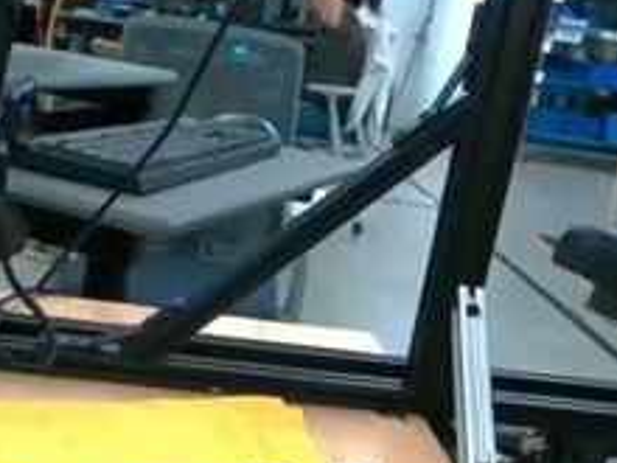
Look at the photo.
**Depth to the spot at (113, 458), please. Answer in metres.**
about 0.521 m

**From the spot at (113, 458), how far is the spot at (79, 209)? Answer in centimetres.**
about 40.8 cm

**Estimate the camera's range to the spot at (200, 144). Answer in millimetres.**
about 1142 mm

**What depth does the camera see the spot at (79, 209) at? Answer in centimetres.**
about 88.3 cm

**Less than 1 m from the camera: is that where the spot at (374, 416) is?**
yep

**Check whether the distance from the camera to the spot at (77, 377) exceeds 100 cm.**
nope

